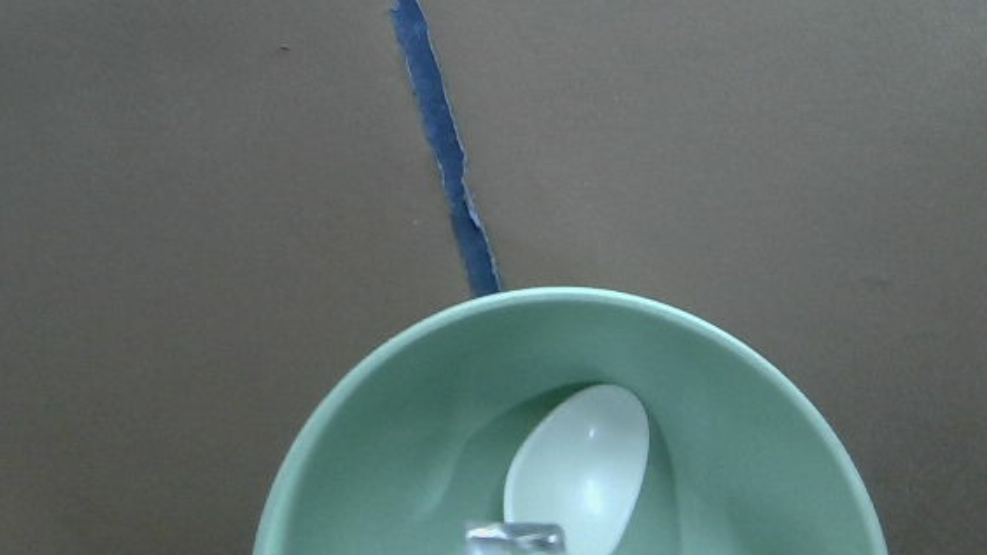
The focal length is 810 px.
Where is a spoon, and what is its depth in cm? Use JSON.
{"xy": [574, 478], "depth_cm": 21.0}
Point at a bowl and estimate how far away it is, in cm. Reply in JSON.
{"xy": [753, 519], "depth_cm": 19.9}
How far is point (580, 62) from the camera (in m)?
0.239
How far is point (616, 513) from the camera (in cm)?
20.9
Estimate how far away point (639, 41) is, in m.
0.240
